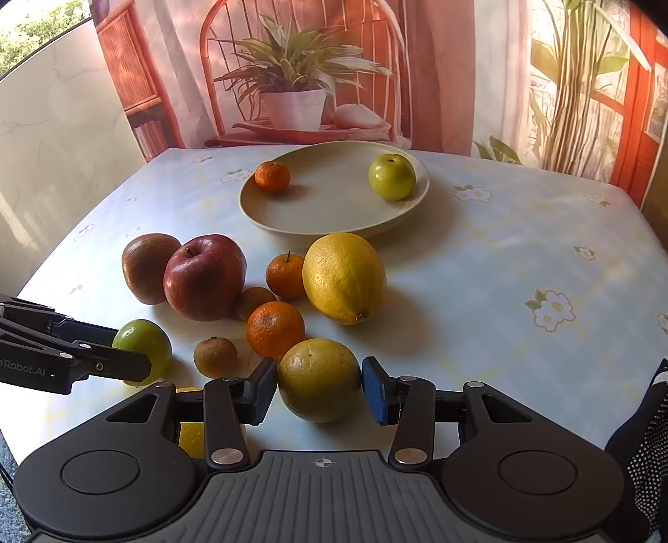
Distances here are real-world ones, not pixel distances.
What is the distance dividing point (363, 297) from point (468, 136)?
1.469 feet

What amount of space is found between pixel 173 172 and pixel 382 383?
521 mm

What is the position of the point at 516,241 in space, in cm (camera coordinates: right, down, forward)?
(18.1, -4.9, 24.3)

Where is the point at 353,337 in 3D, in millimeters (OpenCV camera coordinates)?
(23, 29, 208)

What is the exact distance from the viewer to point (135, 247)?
0.733 ft

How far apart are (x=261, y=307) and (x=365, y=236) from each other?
0.107 metres

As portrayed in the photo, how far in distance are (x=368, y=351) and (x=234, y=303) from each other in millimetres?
99

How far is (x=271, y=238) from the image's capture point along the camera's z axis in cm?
29.4

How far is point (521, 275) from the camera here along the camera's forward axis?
0.711ft

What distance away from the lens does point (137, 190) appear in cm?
46.1

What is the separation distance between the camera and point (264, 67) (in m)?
0.462

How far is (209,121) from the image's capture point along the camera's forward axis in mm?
607

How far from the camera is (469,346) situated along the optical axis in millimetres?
187

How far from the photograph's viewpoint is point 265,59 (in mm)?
450

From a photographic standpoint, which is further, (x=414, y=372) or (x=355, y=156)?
(x=355, y=156)

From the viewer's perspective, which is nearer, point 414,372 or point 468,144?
point 414,372

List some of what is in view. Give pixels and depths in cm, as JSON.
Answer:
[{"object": "tangerine", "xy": [274, 329], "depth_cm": 18.9}, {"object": "yellow-green fruit", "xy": [318, 378], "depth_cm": 12.7}, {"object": "small green apple", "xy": [391, 176], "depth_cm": 27.3}, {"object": "table", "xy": [501, 259], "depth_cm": 23.2}, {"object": "plate", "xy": [334, 209], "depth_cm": 30.3}, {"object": "big lemon", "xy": [345, 278], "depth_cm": 18.1}]

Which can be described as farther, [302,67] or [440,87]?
[302,67]
